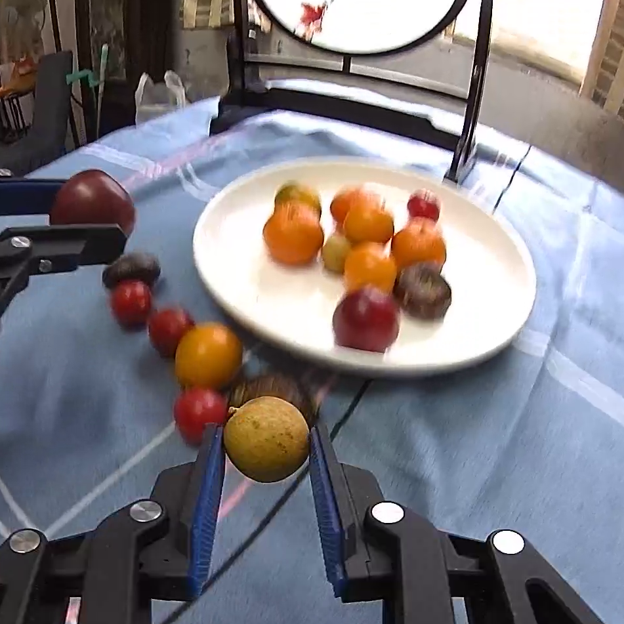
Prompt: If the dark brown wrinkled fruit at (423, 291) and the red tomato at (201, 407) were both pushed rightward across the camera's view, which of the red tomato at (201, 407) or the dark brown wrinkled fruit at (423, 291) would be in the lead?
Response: the dark brown wrinkled fruit

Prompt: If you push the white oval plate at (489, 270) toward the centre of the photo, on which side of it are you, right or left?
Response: right

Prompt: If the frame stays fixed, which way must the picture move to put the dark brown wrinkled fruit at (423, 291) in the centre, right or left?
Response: left

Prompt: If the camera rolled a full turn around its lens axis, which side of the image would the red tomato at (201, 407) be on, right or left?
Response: left

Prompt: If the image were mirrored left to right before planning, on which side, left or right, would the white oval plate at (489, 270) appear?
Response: left

